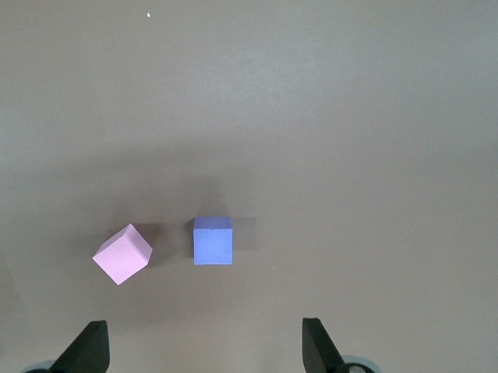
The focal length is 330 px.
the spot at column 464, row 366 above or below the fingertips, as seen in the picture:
below
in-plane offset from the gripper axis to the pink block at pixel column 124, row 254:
14.3 centimetres to the left, 5.4 centimetres down
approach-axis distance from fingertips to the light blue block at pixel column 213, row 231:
34.1 centimetres
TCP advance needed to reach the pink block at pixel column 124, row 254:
33.5 centimetres
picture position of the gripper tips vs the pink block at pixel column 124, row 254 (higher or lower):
lower
